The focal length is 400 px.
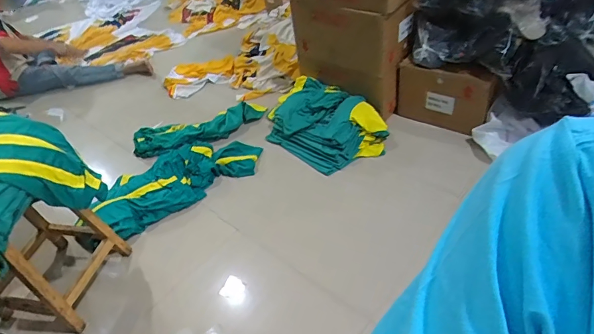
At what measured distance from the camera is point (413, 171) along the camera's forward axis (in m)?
1.656

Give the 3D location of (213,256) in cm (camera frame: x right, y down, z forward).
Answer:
(-31.3, 33.5, 148.9)

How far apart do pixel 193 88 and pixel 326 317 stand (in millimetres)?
1422

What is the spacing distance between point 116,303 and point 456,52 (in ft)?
5.204

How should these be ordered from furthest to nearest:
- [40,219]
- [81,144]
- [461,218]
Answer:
1. [81,144]
2. [40,219]
3. [461,218]

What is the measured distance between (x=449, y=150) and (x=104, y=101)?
1657 mm

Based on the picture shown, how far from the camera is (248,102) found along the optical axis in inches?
81.71

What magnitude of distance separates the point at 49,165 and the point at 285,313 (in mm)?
802

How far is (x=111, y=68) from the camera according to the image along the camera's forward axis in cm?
237.3

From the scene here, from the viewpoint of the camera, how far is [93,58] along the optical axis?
257.2cm

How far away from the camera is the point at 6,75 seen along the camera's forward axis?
2.270 meters

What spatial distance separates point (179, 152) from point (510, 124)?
1.375m

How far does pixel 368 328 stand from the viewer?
1.174 m

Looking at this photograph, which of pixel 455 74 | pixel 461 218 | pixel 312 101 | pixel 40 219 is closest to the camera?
pixel 461 218

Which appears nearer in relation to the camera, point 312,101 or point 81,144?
point 312,101

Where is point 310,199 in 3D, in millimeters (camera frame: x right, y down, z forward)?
(55, 130, 1620)

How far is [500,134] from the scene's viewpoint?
1565 mm

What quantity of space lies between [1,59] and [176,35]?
985mm

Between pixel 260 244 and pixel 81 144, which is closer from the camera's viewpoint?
pixel 260 244

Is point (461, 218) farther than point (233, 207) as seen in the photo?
No

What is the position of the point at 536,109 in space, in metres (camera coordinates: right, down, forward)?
(0.915, -0.219, 1.525)

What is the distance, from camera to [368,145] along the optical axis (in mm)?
1700

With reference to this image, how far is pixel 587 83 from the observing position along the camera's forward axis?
164.1 centimetres
